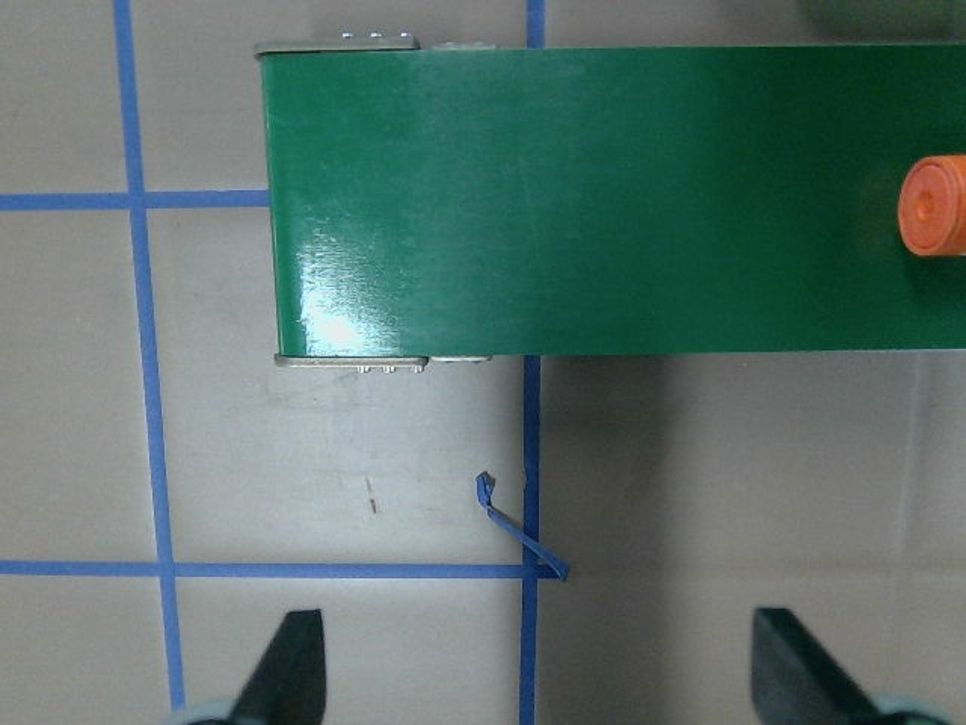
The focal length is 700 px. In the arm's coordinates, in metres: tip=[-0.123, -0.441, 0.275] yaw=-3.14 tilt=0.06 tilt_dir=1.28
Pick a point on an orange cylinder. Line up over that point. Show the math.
Orange cylinder: pixel (933, 188)
Where the gripper would land: (514, 383)
Offset right in the image ~ 0.193 m
Offset up in the image ~ 0.110 m
Image right, in the arm's axes = (cos(yaw), sin(yaw)) = (cos(-3.14), sin(-3.14)) = (-1.000, -0.002)
Image up, in the arm's axes = (-sin(yaw), cos(yaw)) = (0.002, -1.000)
Move = offset right * image right + offset up * image up = 0.193 * (-1.000, -0.002) + 0.110 * (0.002, -1.000) = (-0.193, -0.110) m
Goal = tip + move = (-0.123, -0.441) + (-0.193, -0.110) = (-0.316, -0.551) m
Distance to move = sqrt((-0.193)**2 + (-0.110)**2) = 0.222 m
Already lined up (within 0.02 m)? 0.222 >= 0.02, so no
